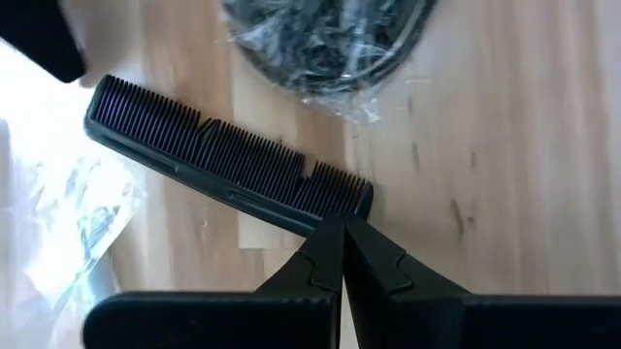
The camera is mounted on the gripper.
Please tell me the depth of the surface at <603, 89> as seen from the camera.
0.088 m
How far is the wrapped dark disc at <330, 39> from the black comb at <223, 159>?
0.054 m
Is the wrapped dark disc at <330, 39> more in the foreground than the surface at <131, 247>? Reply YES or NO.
YES
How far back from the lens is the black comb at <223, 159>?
0.109 m
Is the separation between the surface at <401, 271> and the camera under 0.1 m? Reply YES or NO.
YES
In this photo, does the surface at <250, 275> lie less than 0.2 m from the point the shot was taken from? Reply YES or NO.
YES
